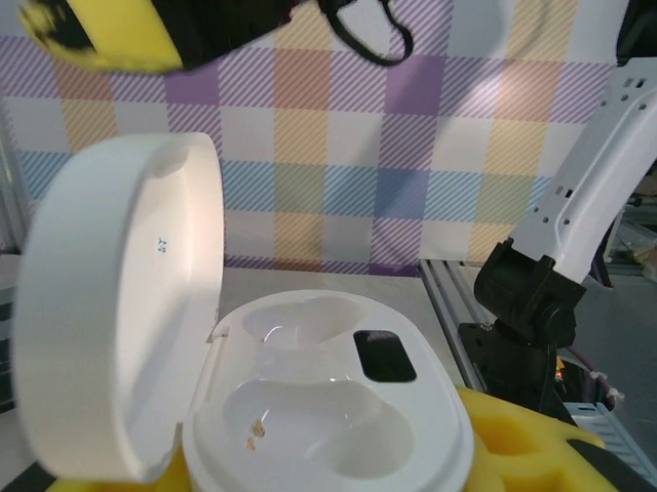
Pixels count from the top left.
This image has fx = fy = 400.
- Estimate the camera's range to the spot at pixel [509, 183]. (Unit: centimetres)
- ~68.3 centimetres
- Estimate how far from the lens the spot at pixel [606, 188] is. (Unit: centimetres)
- ~33.6 centimetres
- the depth at the spot at pixel [645, 313] in centimetres?
- ~59.5 centimetres
- Could you estimate how far the spot at pixel [424, 99] is from the camera in centimetres?
- ~63.7 centimetres
- Camera-to-spot at pixel [553, 326] range in centimetres?
- ~35.5 centimetres
- What's the depth to the spot at pixel [469, 213] in centimetres?
- ~70.3 centimetres
- Camera-to-spot at pixel [295, 154] range in centimetres?
- ~67.6 centimetres
